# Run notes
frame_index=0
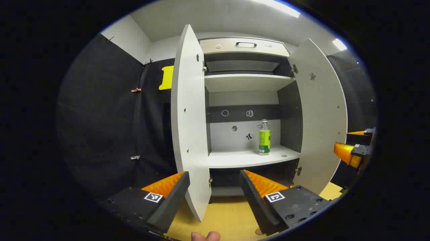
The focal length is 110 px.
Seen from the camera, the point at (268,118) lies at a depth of 69.2 centimetres.
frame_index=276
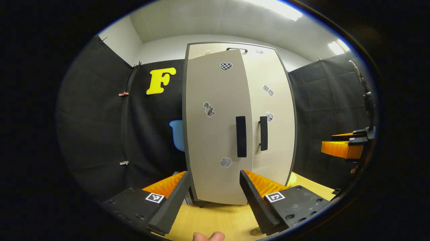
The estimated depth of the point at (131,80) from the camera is 81.8 centimetres.
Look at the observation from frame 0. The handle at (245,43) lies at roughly 42.0 centimetres from the camera.
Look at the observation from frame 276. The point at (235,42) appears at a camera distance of 45.6 centimetres.
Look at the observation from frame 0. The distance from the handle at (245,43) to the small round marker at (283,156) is 71.1 centimetres.
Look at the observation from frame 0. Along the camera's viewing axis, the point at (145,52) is 93.0 centimetres out.
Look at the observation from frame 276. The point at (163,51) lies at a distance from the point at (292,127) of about 155.1 centimetres.
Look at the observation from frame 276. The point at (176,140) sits 94.3 centimetres from the camera.
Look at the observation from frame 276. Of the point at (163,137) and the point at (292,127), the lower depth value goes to the point at (292,127).
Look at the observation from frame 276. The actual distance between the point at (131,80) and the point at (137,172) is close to 110.2 centimetres.
